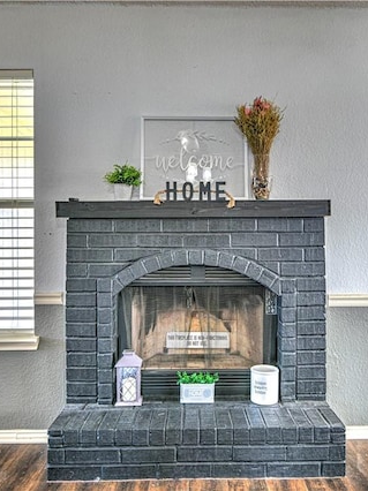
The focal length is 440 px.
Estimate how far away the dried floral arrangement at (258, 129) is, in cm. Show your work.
Edge pixels: (258, 96), (258, 154)
Physical size ~ 30.7 cm
Apparent size = 154 - 96 = 58 px
Depth = focal length * physical size / apparent size = 440 * 30.7 / 58 = 232.9 cm
